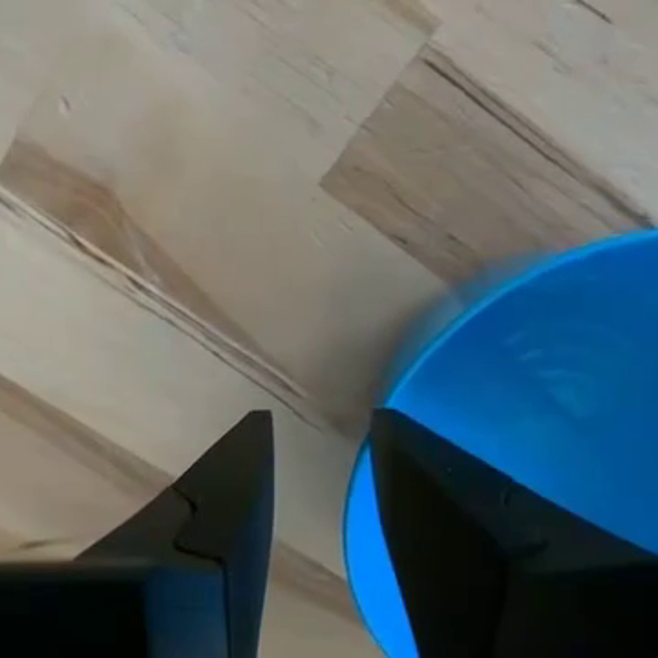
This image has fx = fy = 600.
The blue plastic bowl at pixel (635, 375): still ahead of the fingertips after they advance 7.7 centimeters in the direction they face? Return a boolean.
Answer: False
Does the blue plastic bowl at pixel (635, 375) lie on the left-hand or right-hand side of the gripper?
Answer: From what I can see, right.
